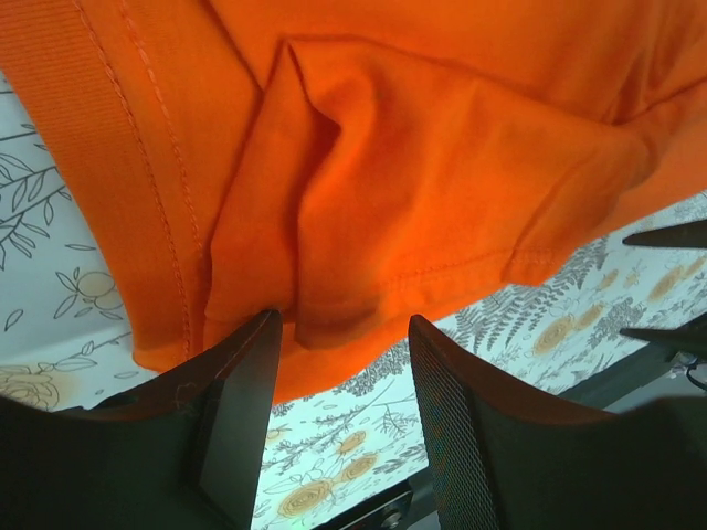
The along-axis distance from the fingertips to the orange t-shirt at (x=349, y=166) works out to 2.8 cm.
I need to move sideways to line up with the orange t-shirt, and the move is 0.3 cm to the right.
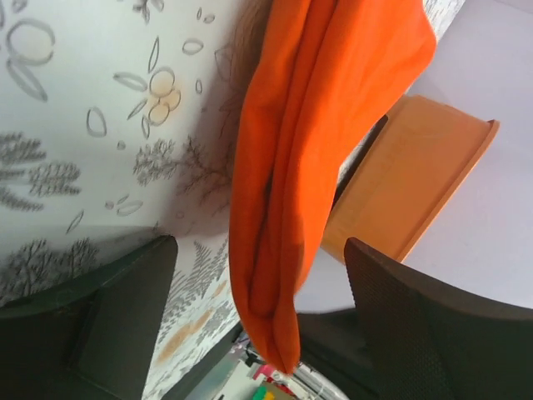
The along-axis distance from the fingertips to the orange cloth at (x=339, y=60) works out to 2.3 cm.
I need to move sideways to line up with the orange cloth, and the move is 2.7 cm to the right.
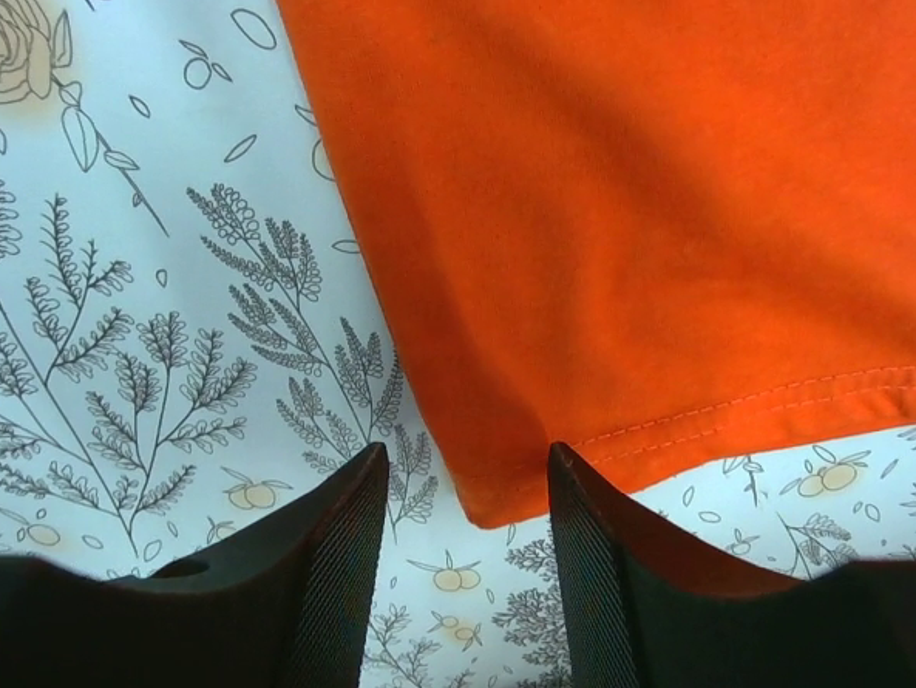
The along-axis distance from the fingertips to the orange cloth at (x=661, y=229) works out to 2.6 cm.
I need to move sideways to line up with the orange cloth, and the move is 4.2 cm to the right.
